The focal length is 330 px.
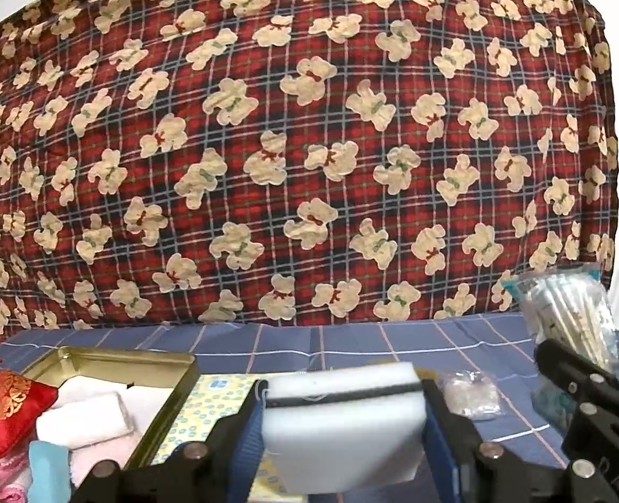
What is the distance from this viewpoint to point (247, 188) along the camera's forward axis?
17.50 inches

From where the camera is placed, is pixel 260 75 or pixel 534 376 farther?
pixel 260 75

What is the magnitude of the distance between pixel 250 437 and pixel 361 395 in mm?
40

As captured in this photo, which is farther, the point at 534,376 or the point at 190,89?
the point at 190,89

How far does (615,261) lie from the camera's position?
49.6cm

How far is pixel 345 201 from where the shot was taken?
45.9 centimetres

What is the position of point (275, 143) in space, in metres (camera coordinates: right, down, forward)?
(-0.049, -0.151, 0.433)

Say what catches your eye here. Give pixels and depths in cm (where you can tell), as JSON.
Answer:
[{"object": "yellow-green tissue pack", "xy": [203, 415], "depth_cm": 18.7}, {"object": "small clear packet", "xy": [469, 398]}, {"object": "red embroidered pouch", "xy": [11, 410]}, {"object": "open gold tin", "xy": [165, 413], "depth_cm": 19.3}, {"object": "white sponge block", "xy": [345, 433], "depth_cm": 9.0}]

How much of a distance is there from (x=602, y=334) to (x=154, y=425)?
0.272 meters

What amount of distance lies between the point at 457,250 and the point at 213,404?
17.00 inches

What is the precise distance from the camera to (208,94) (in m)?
0.411

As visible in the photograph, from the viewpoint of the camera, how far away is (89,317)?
481 millimetres

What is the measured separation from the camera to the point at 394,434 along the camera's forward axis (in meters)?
0.090

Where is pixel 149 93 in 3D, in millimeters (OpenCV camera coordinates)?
(-240, -244, 405)

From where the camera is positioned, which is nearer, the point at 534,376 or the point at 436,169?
the point at 534,376

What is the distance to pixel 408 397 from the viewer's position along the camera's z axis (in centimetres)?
9.6

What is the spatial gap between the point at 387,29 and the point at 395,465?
0.519m

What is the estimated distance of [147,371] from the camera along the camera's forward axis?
290 millimetres
